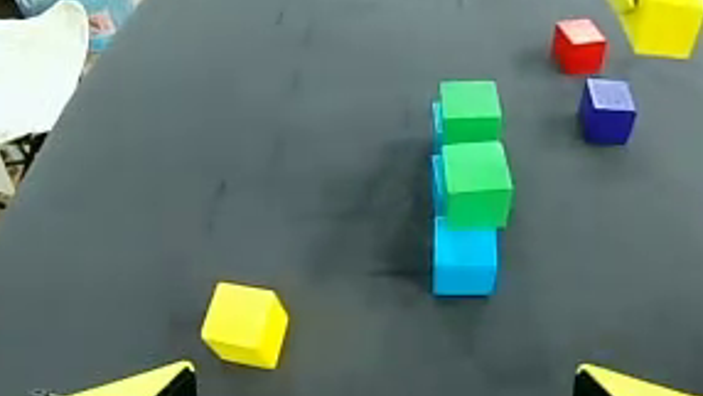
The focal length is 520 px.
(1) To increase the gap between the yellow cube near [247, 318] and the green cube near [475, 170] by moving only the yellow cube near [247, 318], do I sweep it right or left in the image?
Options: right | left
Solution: left
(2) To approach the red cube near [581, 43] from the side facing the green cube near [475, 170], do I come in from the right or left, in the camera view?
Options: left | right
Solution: left
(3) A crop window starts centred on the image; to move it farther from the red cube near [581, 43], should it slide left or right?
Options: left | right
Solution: left
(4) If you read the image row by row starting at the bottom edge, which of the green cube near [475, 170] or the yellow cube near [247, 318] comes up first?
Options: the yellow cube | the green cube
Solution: the yellow cube
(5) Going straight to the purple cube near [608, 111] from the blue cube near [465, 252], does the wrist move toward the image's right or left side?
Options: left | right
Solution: right
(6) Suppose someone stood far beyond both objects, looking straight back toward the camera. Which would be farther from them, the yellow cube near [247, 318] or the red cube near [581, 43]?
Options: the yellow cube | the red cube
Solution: the yellow cube
